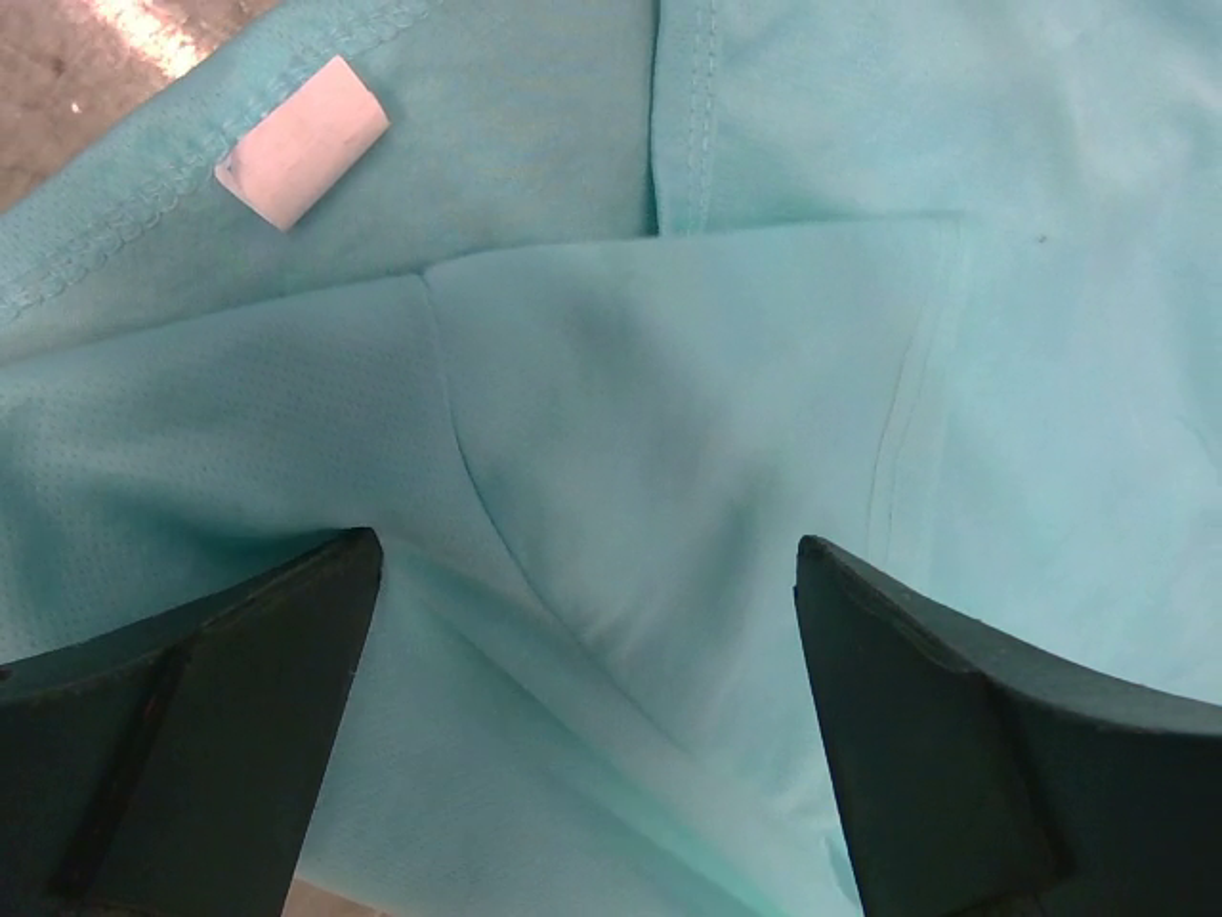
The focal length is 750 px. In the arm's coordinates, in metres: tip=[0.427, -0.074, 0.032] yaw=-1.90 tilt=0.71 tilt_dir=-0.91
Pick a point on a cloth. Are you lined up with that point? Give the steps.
Cloth: at (927, 344)
Where the gripper would land, going straight down: (551, 526)
Gap right in the image: about 0.107 m
Gap up in the image: about 0.032 m
Image right, in the arm's axes = (cos(yaw), sin(yaw)) = (cos(-1.90), sin(-1.90)) = (-0.323, -0.946)
Image up, in the arm's axes = (-sin(yaw), cos(yaw)) = (0.946, -0.323)
Move = gap right * image right + gap up * image up = 0.107 * (-0.323, -0.946) + 0.032 * (0.946, -0.323) = (-0.004, -0.112) m
New position = tip + move = (0.427, -0.074) + (-0.004, -0.112) = (0.423, -0.186) m
Distance to move = sqrt((-0.004)^2 + (-0.112)^2) = 0.112 m
Lined up (within 0.02 m)? 0.112 >= 0.02, so no
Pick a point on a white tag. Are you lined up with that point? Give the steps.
White tag: at (294, 153)
Where the gripper would land, going straight down: (551, 526)
Gap right in the image: about -0.044 m
Gap up in the image: about 0.074 m
Image right, in the arm's axes = (cos(yaw), sin(yaw)) = (cos(-1.90), sin(-1.90)) = (-0.323, -0.946)
Image up, in the arm's axes = (-sin(yaw), cos(yaw)) = (0.946, -0.323)
Move = gap right * image right + gap up * image up = -0.044 * (-0.323, -0.946) + 0.074 * (0.946, -0.323) = (0.084, 0.018) m
New position = tip + move = (0.427, -0.074) + (0.084, 0.018) = (0.511, -0.056) m
Distance to move = sqrt(0.084^2 + 0.018^2) = 0.086 m
Lined up (within 0.02 m)? 0.086 >= 0.02, so no
